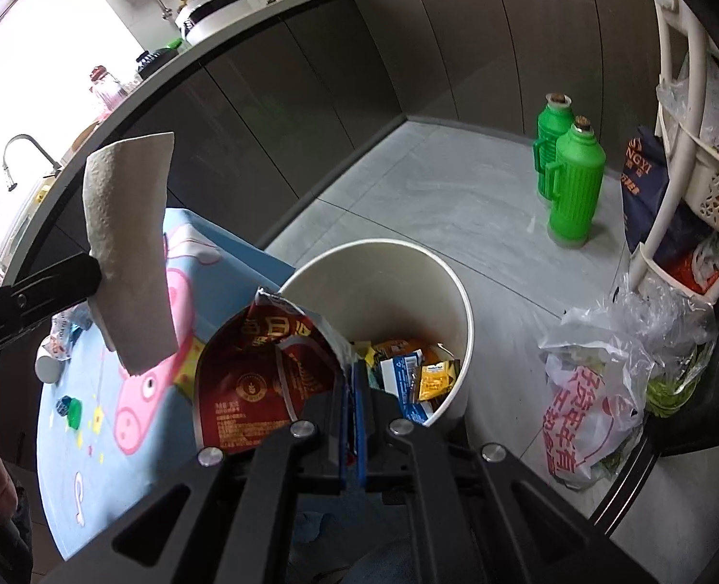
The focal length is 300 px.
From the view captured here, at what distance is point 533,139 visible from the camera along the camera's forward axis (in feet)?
2.845

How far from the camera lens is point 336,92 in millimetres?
982

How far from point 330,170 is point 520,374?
40.86 inches

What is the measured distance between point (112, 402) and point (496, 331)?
2.374 feet

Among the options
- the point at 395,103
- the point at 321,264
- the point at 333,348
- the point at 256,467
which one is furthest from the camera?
the point at 395,103

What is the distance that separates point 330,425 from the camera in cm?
8.2

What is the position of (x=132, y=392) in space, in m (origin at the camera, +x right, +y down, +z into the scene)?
(-0.172, 0.076, 0.165)

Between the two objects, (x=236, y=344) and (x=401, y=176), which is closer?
(x=236, y=344)

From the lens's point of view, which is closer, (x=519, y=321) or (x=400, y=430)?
(x=400, y=430)

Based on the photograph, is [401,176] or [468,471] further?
[401,176]

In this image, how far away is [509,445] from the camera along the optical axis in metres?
0.505

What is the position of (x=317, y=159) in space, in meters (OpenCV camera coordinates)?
(-0.167, -0.535, 1.099)

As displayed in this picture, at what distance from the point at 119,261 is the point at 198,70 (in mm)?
943

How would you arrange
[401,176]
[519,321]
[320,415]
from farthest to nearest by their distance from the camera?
1. [401,176]
2. [519,321]
3. [320,415]

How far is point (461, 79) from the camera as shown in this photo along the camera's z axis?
2.840 ft

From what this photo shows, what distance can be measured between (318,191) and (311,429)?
121.1 centimetres

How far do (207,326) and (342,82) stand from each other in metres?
1.160

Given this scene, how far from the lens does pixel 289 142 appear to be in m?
0.980

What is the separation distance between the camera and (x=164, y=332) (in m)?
0.127

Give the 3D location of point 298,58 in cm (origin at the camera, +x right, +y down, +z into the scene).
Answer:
(-21.3, -84.8, 80.6)

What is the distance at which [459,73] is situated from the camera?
84.9cm

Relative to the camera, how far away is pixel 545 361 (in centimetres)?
56.6

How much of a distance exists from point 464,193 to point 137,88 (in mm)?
1104
